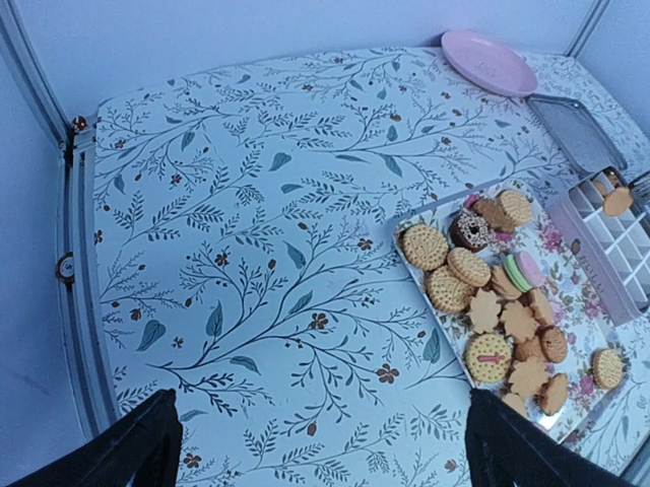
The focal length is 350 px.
1. From the camera, how far is point 440,284?
roughly 31.0 cm
2. Quick one: depth of point 377,50?
roughly 51.8 cm
3. As seen in the photo, which lies farther from the camera: point 134,423 or point 471,186?
point 471,186
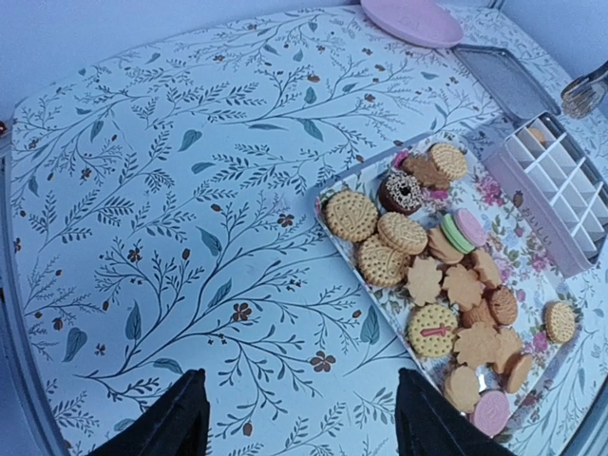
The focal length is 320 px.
4. From the camera, how far is point 565,246?
roughly 27.0 cm
5. Quick one: depth of point 94,180?
roughly 27.9 cm
6. As seen in the photo, which lies farther from the camera: point 506,257 or point 384,72?
point 384,72
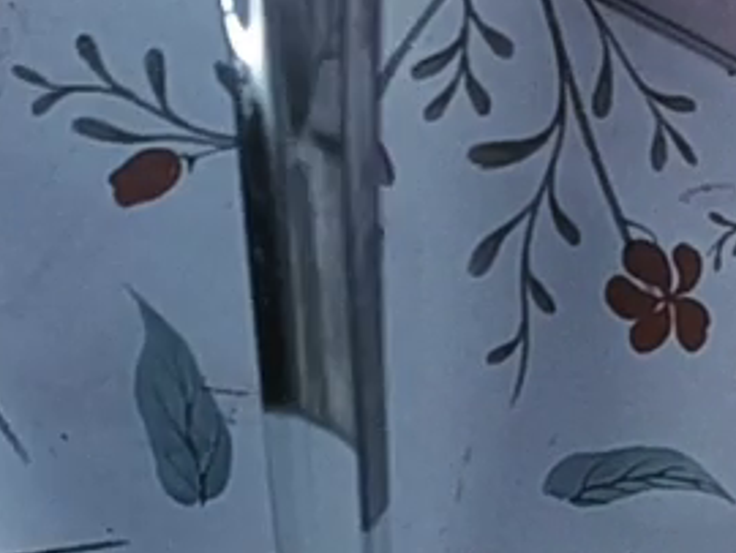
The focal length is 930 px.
7. From the camera, how far is point 74,309?
roughly 12.7 cm
8. Quick one: depth of point 113,311?
roughly 12.7 cm
